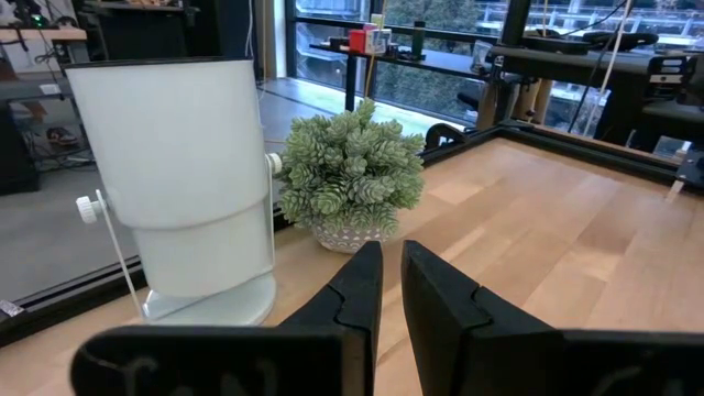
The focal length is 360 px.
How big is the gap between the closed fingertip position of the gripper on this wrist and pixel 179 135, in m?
0.146

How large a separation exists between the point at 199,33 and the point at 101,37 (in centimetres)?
148.6

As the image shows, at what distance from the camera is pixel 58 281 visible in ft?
4.620

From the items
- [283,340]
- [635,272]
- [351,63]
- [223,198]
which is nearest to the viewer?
[283,340]

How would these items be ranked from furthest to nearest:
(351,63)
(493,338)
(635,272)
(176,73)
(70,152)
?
(351,63) > (70,152) > (635,272) > (176,73) > (493,338)

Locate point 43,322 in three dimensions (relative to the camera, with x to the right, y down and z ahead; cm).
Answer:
(-23.6, 9.2, 26.7)

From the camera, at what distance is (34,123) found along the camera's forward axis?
2.232 meters

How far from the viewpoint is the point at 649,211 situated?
1.643 feet

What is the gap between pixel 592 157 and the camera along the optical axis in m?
0.650

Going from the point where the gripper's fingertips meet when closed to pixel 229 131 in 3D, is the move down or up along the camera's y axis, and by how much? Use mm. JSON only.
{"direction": "up", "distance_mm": 61}

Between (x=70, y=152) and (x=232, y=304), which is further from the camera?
(x=70, y=152)

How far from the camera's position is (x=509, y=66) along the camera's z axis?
3.444 ft

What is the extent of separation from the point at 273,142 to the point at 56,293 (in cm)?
256.4

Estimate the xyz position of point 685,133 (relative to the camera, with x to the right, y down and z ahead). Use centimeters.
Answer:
(72.7, -15.0, 77.5)

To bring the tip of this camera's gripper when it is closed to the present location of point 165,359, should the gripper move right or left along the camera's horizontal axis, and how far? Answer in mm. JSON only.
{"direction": "left", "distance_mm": 29}

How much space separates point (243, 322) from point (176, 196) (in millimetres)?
118

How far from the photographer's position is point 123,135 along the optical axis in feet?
0.614

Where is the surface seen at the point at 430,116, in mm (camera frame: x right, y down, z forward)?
(771, -874, 3636)

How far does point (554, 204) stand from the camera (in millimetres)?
504

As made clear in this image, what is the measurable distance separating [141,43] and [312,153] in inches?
117.65

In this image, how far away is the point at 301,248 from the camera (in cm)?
37.4

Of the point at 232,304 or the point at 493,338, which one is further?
the point at 232,304

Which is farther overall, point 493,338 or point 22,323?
point 22,323

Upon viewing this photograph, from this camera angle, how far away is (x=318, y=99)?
13.126 feet

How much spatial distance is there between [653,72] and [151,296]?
66.5 cm

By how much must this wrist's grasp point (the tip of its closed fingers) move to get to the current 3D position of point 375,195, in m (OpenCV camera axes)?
(0.007, -0.024, 0.181)

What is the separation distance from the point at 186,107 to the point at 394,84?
3816mm
